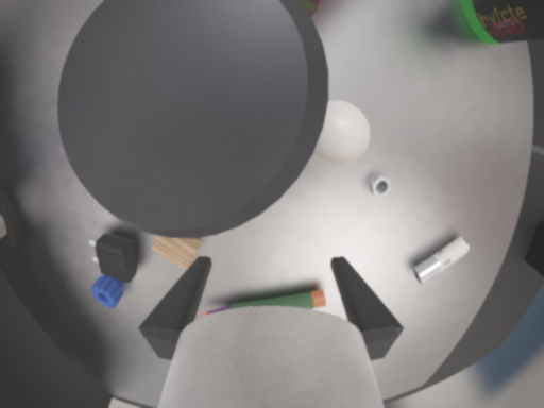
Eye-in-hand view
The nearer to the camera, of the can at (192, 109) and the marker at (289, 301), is the can.
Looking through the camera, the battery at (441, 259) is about 18.9 cm away.
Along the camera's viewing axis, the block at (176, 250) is 17.5 cm out.
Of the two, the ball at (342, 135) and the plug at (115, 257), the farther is the plug.
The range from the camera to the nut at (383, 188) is 17.2 cm.
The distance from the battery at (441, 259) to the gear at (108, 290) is 36.6 cm.
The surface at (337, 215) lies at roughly 18.4 cm from the camera.
